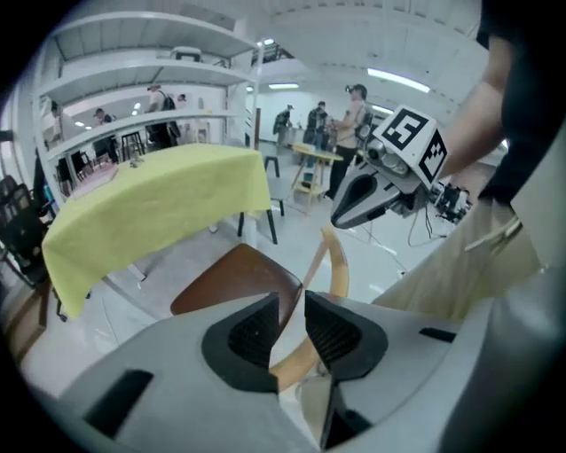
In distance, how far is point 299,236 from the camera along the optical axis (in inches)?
52.78

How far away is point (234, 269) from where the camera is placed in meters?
0.507

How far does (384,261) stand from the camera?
115.6 centimetres

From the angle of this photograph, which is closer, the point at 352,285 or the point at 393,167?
the point at 393,167

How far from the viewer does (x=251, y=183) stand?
61.8 cm

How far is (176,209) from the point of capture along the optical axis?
1.211 ft

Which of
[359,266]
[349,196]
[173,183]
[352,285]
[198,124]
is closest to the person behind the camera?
[349,196]

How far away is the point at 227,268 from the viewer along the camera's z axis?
505 millimetres

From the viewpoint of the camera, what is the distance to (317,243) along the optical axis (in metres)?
1.289

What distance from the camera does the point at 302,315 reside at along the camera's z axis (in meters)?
0.761

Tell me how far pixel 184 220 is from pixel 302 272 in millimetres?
875

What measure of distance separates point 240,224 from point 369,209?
107.9cm

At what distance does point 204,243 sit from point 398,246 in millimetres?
2138

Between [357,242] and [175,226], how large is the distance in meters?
1.524

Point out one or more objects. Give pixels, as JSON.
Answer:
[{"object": "backrest", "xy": [337, 265]}]

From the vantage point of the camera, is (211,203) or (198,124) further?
(198,124)

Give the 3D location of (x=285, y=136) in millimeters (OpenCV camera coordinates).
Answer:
(63, -3219, 4303)

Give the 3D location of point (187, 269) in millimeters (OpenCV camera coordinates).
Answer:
(-723, 321, 877)
